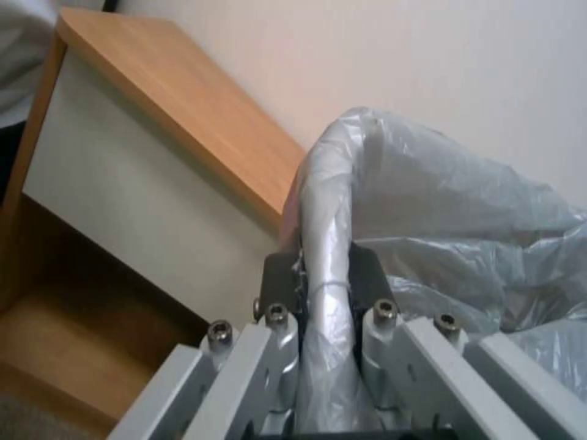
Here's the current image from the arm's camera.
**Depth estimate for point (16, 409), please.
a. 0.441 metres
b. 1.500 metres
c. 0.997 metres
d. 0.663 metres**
a. 0.441 metres

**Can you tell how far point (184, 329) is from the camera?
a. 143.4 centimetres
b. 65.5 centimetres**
b. 65.5 centimetres

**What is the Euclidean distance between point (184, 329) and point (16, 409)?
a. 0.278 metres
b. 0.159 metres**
a. 0.278 metres

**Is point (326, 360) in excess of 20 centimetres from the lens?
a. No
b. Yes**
a. No

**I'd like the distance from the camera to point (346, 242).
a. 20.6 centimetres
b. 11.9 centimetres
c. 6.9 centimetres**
b. 11.9 centimetres

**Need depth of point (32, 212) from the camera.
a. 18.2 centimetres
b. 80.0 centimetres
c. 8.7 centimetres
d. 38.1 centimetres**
d. 38.1 centimetres

